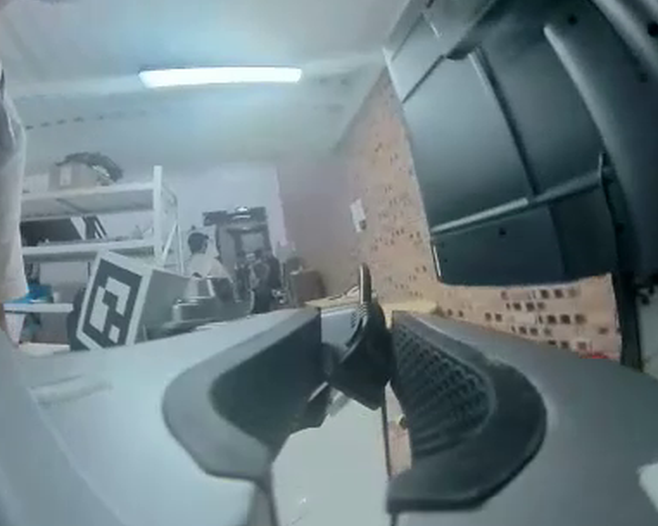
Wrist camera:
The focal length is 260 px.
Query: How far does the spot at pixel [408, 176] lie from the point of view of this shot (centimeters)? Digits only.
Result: 172.0
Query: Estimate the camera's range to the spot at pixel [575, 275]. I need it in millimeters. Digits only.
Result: 245
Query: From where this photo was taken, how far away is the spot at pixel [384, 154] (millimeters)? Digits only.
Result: 1939
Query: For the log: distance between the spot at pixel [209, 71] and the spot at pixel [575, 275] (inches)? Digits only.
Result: 80.3
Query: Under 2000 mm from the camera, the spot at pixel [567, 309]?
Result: yes
